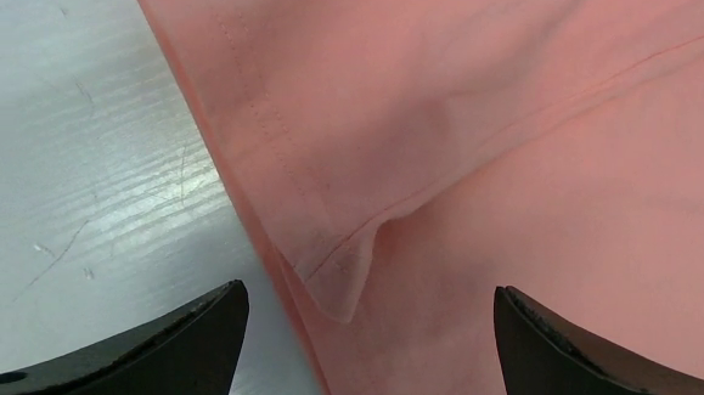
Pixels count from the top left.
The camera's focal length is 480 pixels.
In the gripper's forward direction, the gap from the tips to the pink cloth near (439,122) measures 3 in.
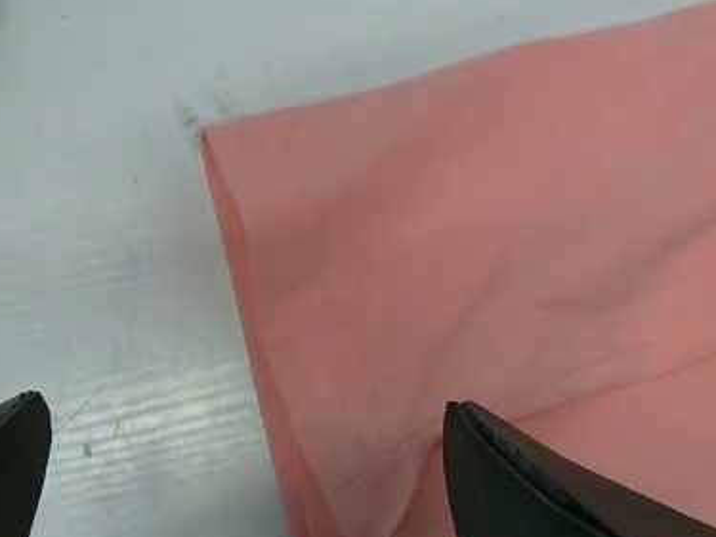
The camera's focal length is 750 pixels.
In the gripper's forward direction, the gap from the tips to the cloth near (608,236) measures 4 in.
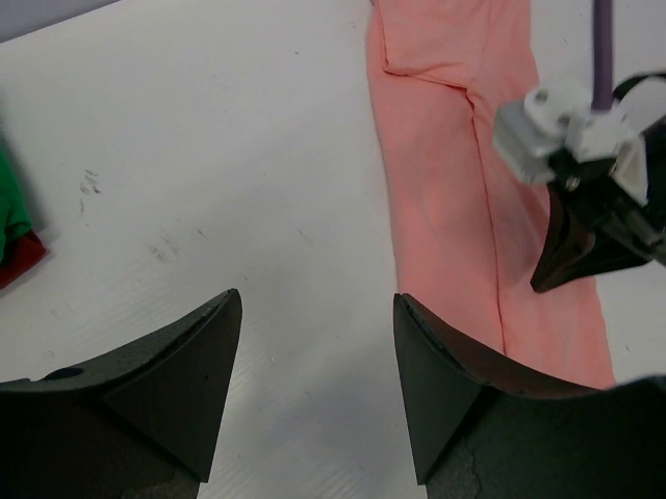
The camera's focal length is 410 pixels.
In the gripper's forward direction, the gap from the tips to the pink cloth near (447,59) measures 15 in.
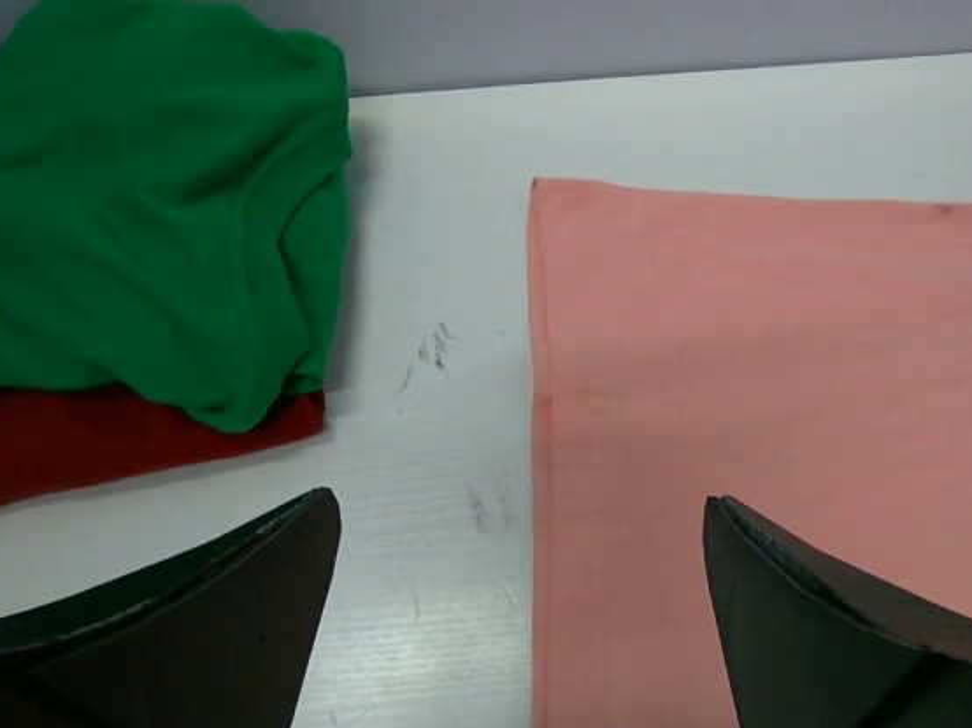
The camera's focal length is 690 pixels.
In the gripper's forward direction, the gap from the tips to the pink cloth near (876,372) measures 6 in.
